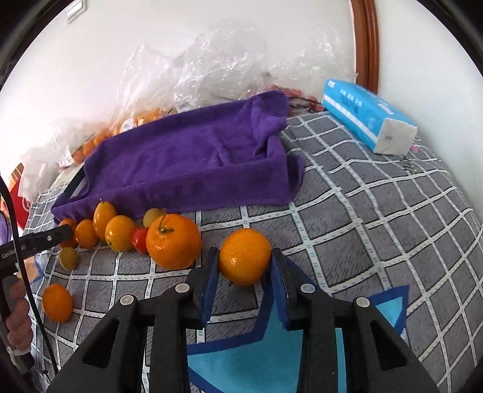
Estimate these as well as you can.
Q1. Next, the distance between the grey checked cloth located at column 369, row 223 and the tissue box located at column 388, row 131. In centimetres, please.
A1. 13.1 centimetres

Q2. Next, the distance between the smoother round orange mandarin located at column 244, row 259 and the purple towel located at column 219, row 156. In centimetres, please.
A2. 15.2 centimetres

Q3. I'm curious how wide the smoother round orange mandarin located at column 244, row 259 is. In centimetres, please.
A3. 2.9 centimetres

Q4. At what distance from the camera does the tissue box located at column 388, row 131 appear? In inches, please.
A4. 6.4 inches

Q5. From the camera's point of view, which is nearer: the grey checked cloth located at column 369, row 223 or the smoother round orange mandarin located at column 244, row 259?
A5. the smoother round orange mandarin

